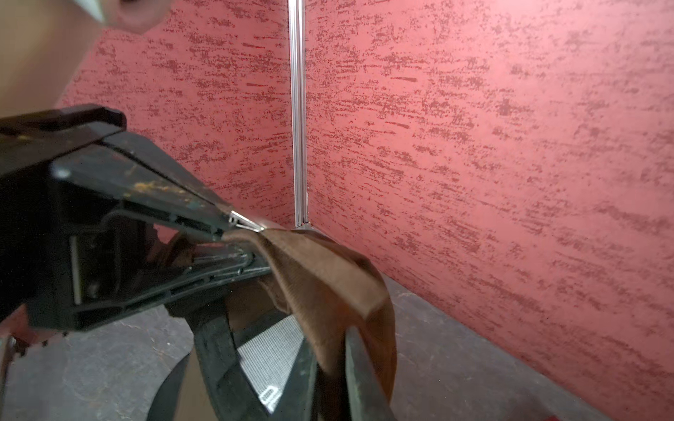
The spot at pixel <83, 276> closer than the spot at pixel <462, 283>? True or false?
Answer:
True.
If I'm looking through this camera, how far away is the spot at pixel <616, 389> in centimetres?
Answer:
40.5
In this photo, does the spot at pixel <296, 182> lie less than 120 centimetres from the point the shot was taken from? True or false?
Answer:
True.
